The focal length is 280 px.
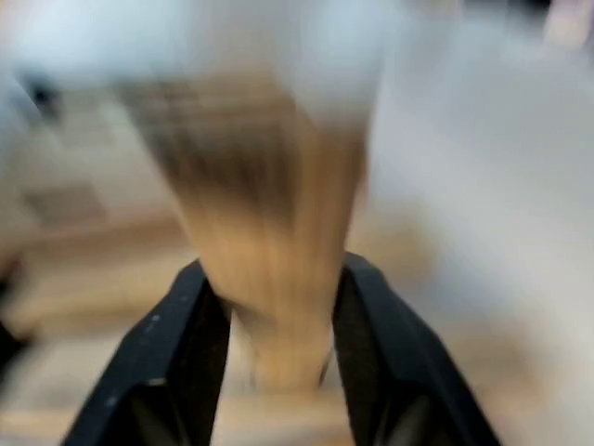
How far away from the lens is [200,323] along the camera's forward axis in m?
0.061

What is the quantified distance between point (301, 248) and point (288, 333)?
32 mm

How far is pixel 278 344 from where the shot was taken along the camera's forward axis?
0.272ft

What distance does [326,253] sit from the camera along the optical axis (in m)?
0.060

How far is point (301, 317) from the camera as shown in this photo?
0.242ft

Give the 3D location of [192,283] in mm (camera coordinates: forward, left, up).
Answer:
(67, 24, -11)

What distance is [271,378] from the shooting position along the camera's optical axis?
0.094m

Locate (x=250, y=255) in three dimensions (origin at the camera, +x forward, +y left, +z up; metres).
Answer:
(0.059, 0.009, -0.003)

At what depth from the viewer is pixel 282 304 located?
7.0 centimetres

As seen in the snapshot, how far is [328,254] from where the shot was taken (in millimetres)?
61

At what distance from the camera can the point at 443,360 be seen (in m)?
0.057

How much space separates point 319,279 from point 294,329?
21 mm

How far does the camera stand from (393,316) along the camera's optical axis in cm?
6.1

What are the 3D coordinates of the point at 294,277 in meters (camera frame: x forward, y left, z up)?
(0.063, -0.001, -0.009)
